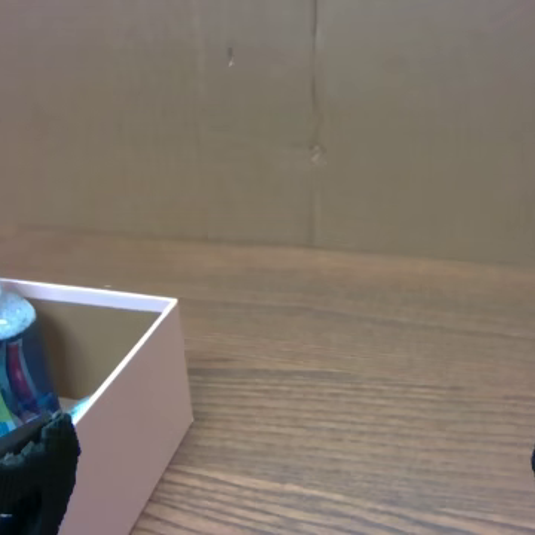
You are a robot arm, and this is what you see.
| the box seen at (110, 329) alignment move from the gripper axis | left by 13.2 cm, down by 10.8 cm |
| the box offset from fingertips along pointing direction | 21.3 cm |
